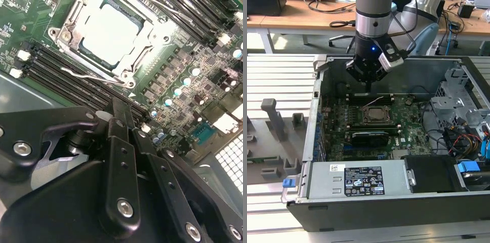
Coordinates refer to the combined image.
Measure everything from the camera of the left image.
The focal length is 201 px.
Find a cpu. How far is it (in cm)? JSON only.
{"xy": [110, 30], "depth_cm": 18.5}
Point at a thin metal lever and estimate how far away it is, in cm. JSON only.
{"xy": [92, 77], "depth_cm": 21.4}
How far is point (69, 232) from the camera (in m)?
0.056
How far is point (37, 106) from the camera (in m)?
0.218
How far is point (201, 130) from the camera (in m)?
0.245
